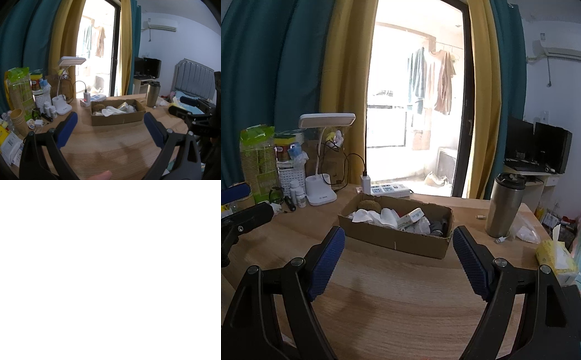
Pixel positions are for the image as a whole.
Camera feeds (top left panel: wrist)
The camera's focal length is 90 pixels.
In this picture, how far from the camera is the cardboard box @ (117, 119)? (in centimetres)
35.2
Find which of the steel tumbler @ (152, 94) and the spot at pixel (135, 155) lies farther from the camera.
steel tumbler @ (152, 94)
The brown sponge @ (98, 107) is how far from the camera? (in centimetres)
41.3
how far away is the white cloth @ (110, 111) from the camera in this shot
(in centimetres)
35.6
